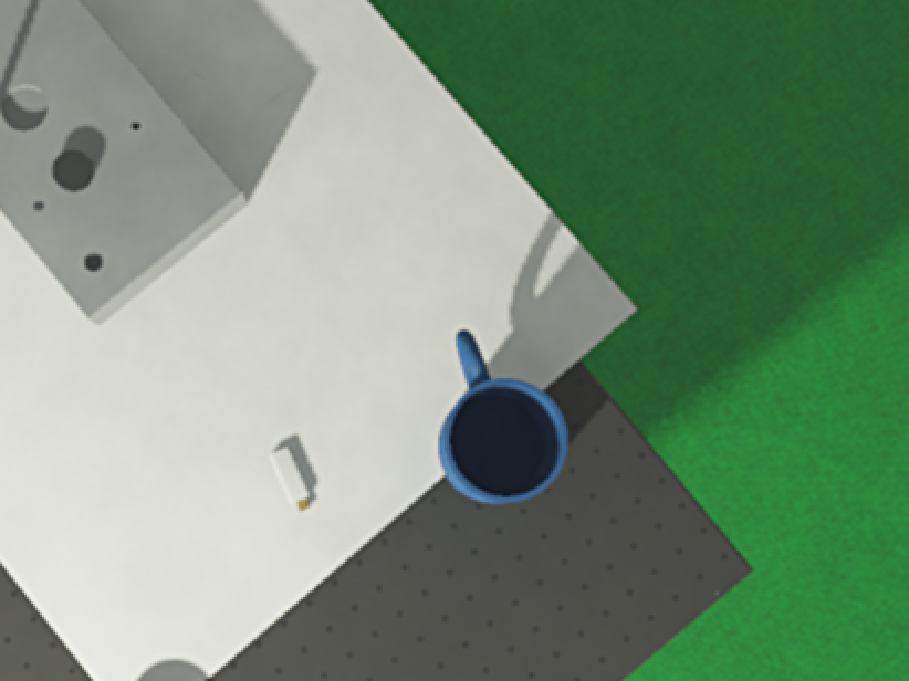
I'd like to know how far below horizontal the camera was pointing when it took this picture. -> 84°
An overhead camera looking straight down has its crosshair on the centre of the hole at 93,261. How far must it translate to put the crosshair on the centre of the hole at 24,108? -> 0.109 m
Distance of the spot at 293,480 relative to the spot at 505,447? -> 0.136 m
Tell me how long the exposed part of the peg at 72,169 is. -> 0.008 m
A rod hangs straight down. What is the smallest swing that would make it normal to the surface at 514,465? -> 0°
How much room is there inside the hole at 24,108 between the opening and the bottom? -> 0.007 m
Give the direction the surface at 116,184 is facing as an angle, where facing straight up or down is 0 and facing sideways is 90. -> 0°
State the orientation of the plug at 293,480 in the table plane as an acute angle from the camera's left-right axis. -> 65°
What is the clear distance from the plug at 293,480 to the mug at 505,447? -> 0.084 m
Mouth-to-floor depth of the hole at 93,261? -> 0.012 m
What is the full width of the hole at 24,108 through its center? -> 0.030 m
